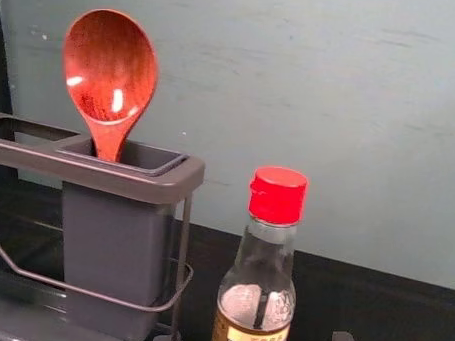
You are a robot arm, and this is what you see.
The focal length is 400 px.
the wooden spoon est. width: 58 millimetres
the red cap est. width: 27 millimetres
Euclidean the soy sauce bottle at (256, 296)–the wooden spoon at (109, 60): 169 millimetres
distant one of the wooden spoon, the red cap: the wooden spoon
